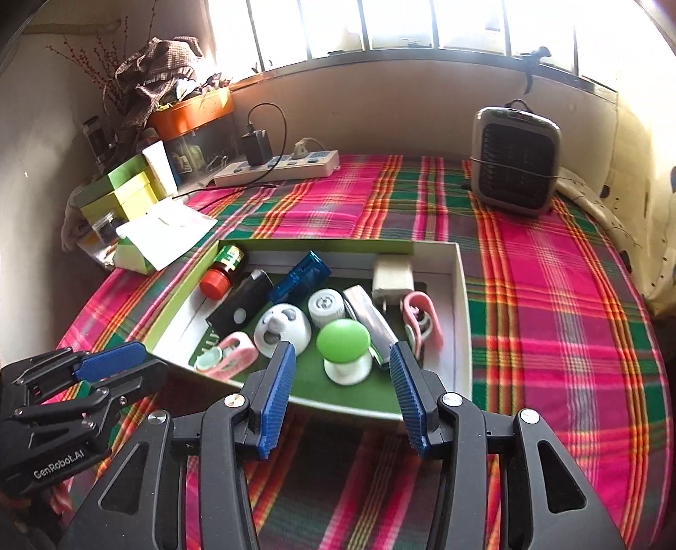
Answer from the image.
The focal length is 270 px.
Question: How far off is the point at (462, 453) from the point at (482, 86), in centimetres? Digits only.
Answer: 54.5

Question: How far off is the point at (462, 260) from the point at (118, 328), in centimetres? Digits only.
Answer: 40.5

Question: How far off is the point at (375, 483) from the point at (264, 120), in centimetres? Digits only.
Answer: 73.7

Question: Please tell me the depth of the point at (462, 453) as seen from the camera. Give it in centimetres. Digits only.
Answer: 5.3

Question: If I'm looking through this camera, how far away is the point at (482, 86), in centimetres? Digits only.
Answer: 35.2

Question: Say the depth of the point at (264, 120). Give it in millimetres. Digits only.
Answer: 599

